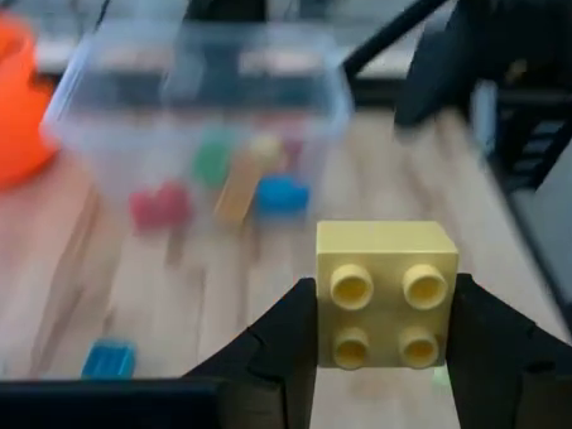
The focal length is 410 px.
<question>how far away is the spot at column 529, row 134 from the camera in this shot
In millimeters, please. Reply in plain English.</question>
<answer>The picture puts the spot at column 529, row 134 at a depth of 656 millimetres.</answer>
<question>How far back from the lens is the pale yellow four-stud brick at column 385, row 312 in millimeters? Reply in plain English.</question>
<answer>Along the camera's viewing axis, the pale yellow four-stud brick at column 385, row 312 is 92 millimetres out.</answer>
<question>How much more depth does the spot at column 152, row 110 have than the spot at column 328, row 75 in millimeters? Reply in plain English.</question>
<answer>From the viewpoint, the spot at column 152, row 110 is farther than the spot at column 328, row 75 by approximately 136 millimetres.</answer>
